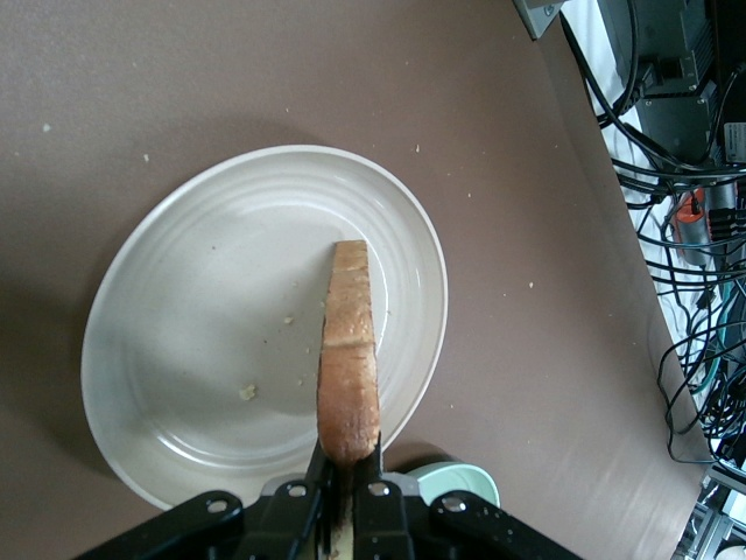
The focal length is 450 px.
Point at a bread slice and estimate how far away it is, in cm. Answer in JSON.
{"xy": [347, 413], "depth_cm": 13.0}
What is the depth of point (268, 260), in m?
0.231
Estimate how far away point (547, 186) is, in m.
0.374
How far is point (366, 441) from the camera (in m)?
0.133
